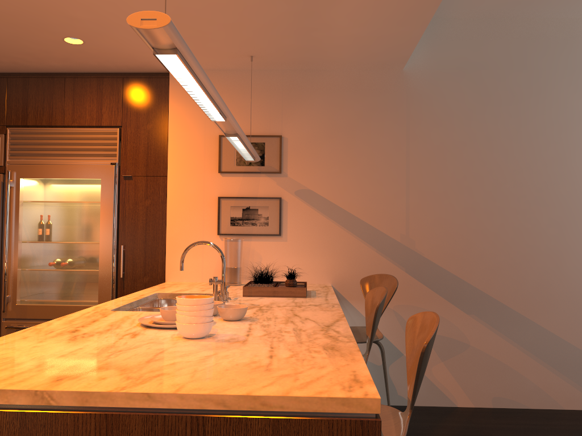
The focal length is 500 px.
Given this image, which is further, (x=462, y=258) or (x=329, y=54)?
(x=462, y=258)

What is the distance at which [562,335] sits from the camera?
382 cm

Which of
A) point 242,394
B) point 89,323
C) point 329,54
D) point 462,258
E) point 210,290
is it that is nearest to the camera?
point 242,394

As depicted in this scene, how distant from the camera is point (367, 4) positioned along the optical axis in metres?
2.82

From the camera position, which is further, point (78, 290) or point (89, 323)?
point (78, 290)

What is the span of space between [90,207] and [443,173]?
2.80 metres

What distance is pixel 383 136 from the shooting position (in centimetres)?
392

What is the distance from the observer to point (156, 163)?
4.01 meters

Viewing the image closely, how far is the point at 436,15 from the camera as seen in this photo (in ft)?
12.7

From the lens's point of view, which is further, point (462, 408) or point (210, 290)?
point (462, 408)

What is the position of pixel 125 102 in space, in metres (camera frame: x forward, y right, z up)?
(4.04, -1.33, 0.93)

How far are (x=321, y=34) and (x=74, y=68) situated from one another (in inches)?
80.7

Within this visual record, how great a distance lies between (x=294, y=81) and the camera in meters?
3.96

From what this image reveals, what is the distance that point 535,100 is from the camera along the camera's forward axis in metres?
3.88

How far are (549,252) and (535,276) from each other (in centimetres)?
22

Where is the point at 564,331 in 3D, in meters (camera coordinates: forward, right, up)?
(3.82, 2.07, -0.86)

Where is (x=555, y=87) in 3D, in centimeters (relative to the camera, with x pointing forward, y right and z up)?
(388, 203, 100)

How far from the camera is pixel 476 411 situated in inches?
147

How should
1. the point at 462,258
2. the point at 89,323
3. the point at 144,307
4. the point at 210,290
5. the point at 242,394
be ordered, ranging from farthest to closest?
the point at 462,258 → the point at 210,290 → the point at 144,307 → the point at 89,323 → the point at 242,394

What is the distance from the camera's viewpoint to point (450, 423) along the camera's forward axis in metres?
3.50

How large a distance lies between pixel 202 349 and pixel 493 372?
293 cm

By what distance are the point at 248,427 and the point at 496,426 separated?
2861 mm

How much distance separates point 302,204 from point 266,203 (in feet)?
0.91
